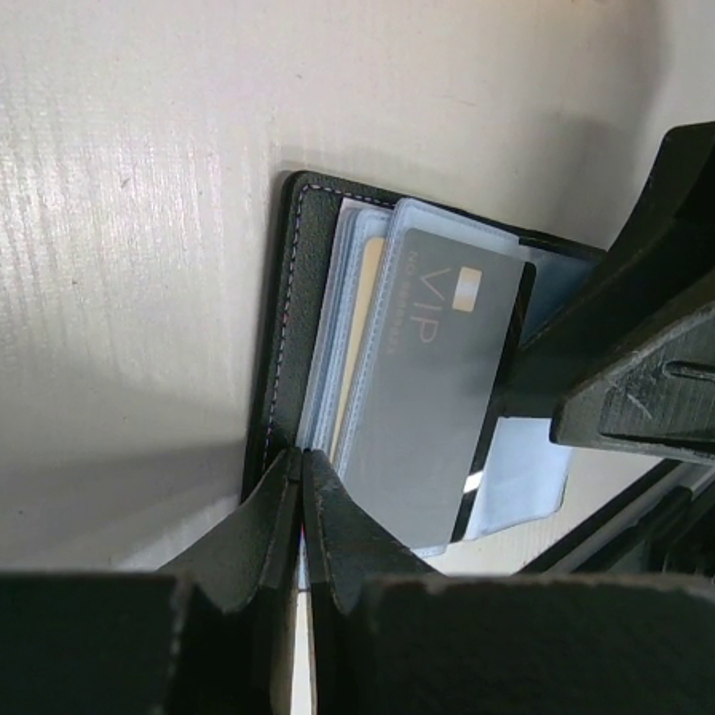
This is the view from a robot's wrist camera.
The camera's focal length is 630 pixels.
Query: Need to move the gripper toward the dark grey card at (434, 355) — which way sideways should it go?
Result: Right
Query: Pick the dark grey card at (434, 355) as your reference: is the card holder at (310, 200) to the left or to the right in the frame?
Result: Left
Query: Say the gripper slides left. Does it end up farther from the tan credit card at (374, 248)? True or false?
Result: True
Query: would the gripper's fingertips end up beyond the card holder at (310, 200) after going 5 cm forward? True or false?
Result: True
